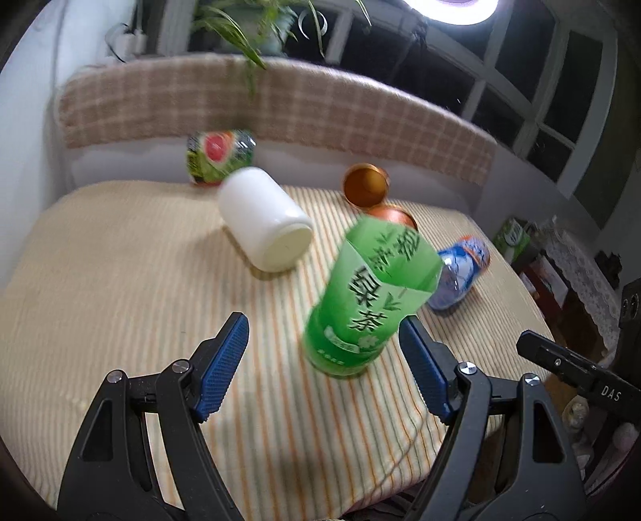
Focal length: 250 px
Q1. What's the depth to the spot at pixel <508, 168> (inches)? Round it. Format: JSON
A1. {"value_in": 20}

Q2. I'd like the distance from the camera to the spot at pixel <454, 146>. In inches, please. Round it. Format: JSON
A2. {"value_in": 17}

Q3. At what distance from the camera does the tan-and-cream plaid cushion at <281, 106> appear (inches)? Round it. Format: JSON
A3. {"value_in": 13}

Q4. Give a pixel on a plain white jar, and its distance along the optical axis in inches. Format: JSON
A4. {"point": [267, 223], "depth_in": 8}

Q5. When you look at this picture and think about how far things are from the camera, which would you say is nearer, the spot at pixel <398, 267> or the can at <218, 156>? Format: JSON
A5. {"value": "spot at pixel <398, 267>"}

